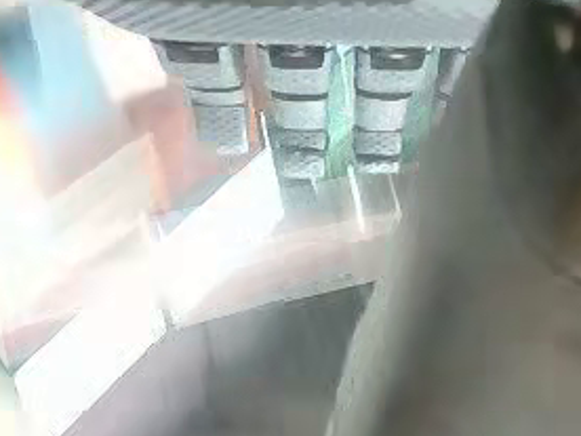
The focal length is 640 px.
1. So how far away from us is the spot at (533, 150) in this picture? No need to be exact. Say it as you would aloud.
Five centimetres.
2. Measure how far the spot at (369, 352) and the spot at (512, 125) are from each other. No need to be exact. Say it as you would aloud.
Three centimetres.
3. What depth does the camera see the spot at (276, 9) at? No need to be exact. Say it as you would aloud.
Seven centimetres.
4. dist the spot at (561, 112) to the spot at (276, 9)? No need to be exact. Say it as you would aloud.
Four centimetres.
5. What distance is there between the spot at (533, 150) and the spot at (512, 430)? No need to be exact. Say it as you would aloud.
Three centimetres.
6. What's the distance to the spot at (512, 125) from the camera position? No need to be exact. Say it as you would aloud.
Five centimetres.
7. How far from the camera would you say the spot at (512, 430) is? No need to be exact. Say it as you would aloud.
Six centimetres.
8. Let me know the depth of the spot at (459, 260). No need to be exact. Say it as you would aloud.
Six centimetres.
